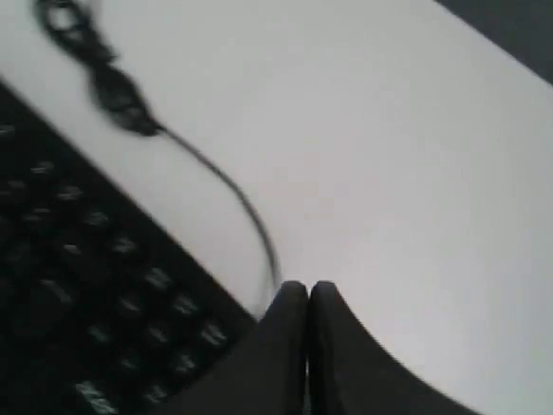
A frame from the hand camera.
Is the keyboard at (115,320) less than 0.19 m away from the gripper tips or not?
Yes
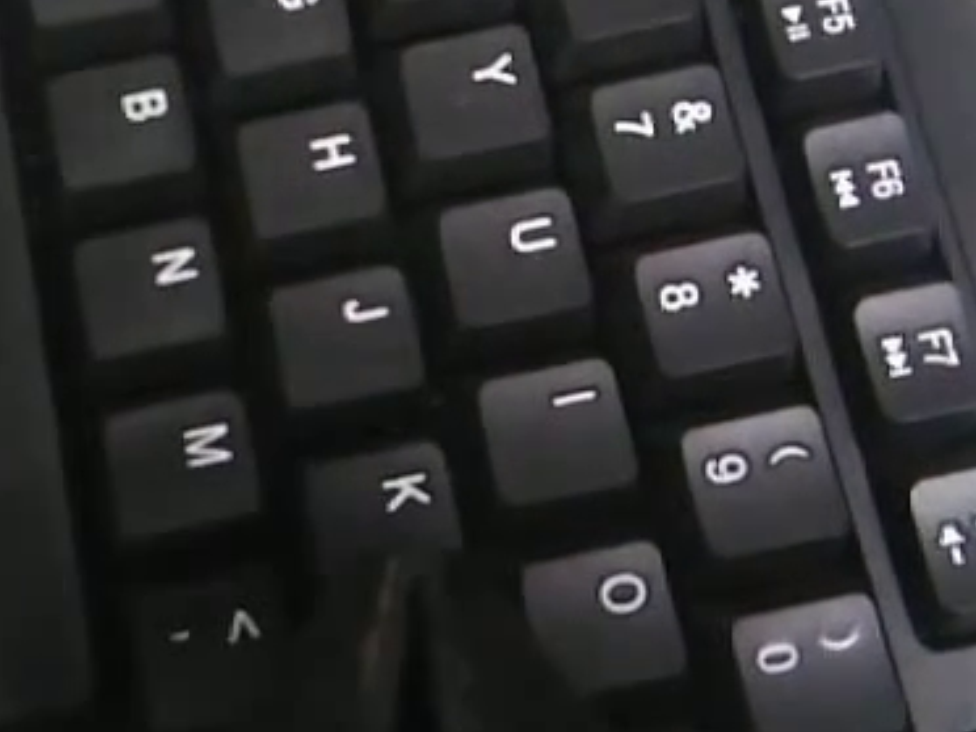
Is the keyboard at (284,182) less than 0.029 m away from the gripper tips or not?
No
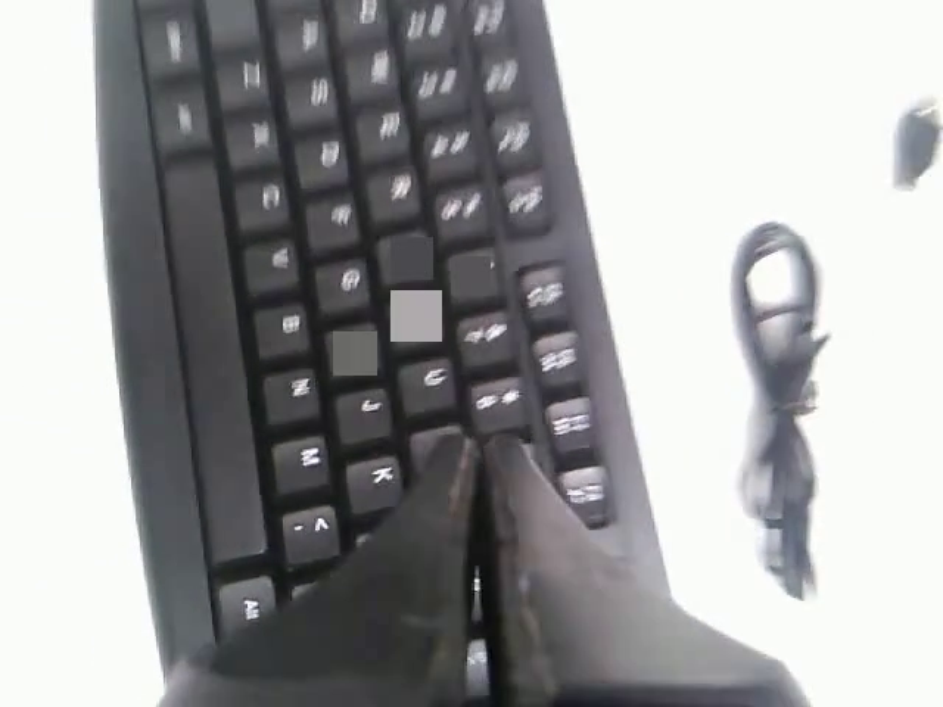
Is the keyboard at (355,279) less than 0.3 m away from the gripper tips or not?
Yes
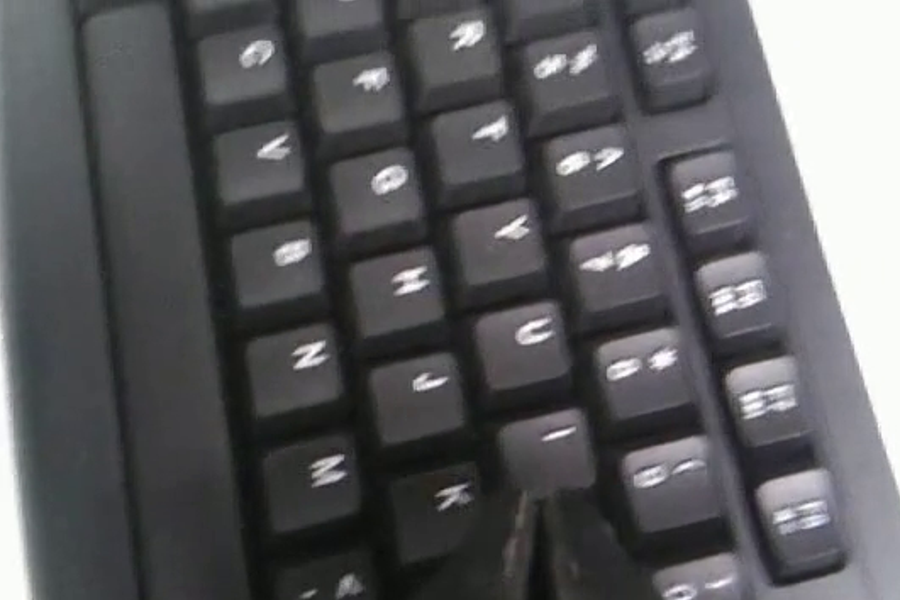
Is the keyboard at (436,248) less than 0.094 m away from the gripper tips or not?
Yes
